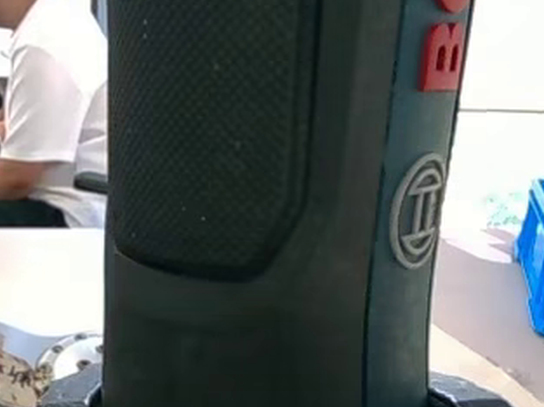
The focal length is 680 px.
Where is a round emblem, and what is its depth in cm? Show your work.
Position in the image: (414, 211)
Edges: (409, 268), (423, 156)
Size in the image = √((423 − 409)² + (268 − 156)²) = 113 px
Actual size ≈ 1.1 cm
Distance from the camera = focal length × actual size ÷ size in the image = 680 × 1.1 ÷ 113 = 6.6 cm
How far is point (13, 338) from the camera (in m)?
0.276
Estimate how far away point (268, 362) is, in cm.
6.5
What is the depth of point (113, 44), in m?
0.067
